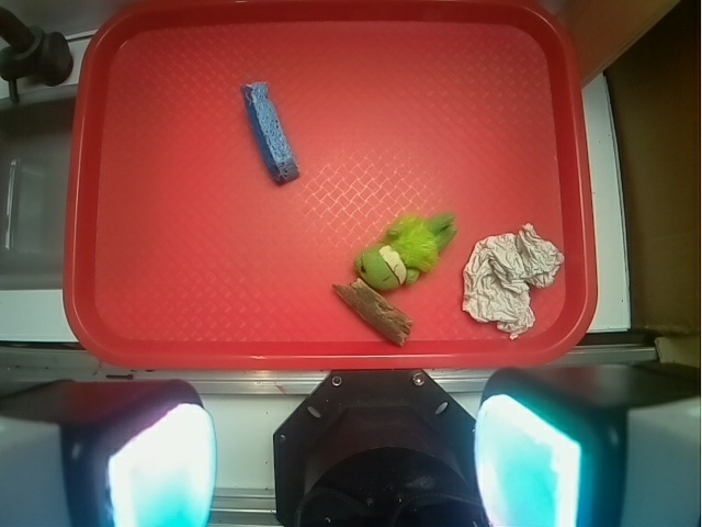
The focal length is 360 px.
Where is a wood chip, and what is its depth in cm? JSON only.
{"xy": [373, 311], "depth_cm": 26.6}
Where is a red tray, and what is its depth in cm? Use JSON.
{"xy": [100, 318], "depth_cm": 28.1}
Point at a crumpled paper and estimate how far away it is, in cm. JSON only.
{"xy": [507, 276], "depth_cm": 26.7}
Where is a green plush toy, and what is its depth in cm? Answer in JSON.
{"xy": [405, 250], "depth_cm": 24.8}
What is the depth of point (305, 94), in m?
0.290
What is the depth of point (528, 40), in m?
0.291
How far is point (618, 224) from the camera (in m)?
0.283
